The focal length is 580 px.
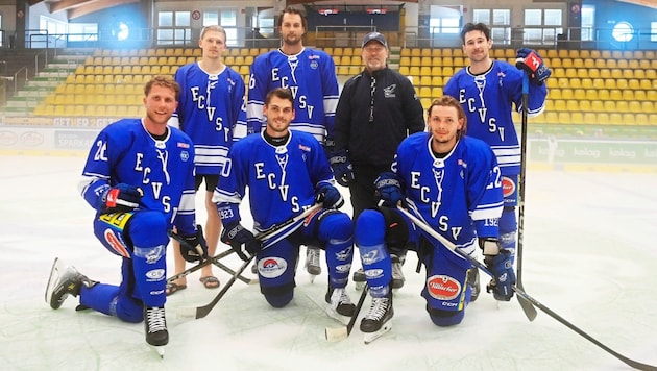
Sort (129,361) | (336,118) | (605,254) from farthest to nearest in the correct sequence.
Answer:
(605,254) > (336,118) > (129,361)

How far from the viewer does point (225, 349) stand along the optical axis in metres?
2.05

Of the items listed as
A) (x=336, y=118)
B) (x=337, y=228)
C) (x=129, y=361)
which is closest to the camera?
(x=129, y=361)

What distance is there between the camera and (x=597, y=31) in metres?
15.2

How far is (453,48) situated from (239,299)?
11.8m

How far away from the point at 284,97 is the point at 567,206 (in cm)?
380

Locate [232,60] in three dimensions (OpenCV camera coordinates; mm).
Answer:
(-2171, -2805, 13016)

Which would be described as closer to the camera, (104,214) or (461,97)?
(104,214)

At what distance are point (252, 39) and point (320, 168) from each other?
11401mm

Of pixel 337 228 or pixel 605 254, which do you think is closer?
pixel 337 228

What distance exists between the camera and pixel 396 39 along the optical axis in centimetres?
1402

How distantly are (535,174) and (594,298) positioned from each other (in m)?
5.55

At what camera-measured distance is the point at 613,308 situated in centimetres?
255

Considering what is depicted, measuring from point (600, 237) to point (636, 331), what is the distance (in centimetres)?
190

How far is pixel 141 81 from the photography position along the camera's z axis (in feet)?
41.3

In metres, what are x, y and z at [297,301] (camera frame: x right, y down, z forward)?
(-0.14, 0.53, 2.64)

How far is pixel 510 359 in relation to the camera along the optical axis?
78.2 inches

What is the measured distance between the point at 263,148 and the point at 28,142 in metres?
8.67

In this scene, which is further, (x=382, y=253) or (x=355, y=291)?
(x=355, y=291)

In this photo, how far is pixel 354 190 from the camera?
9.37ft

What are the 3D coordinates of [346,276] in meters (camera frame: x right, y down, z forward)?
(0.08, 0.38, 2.40)

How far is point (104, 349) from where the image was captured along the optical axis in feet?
6.63

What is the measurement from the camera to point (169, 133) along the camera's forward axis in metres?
2.27
